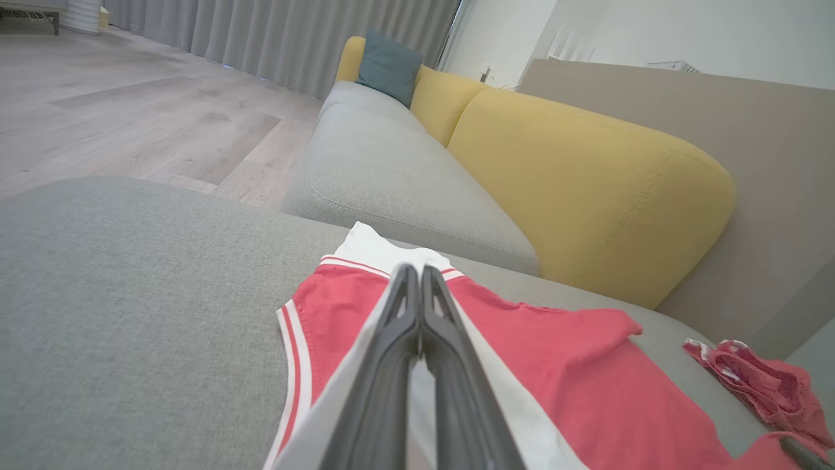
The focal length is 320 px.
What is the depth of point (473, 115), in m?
1.41
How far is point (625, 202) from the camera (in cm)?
63.8
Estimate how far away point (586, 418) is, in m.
0.26
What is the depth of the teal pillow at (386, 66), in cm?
243.1
